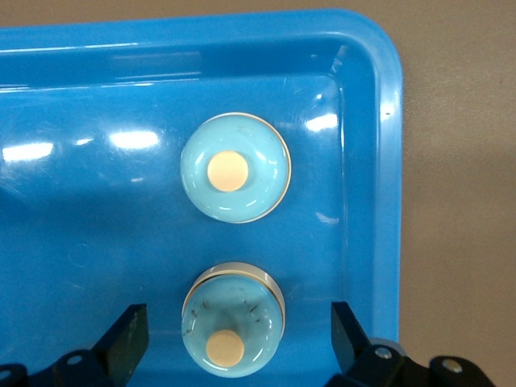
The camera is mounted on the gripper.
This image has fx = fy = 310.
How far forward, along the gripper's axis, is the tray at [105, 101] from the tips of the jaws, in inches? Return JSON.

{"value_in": 1.7}

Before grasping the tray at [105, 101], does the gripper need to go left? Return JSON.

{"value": true}

